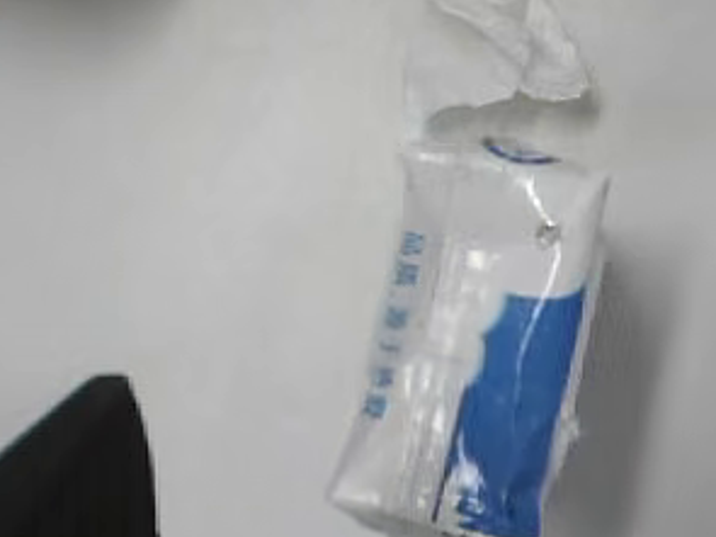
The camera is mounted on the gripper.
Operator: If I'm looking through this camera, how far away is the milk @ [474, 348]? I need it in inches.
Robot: 7.7 inches.
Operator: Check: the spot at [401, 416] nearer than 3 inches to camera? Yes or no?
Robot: No.
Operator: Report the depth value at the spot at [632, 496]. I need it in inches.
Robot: 11.2 inches.
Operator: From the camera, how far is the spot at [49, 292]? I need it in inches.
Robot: 12.3 inches.
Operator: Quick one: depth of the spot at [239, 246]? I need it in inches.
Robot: 12.0 inches.
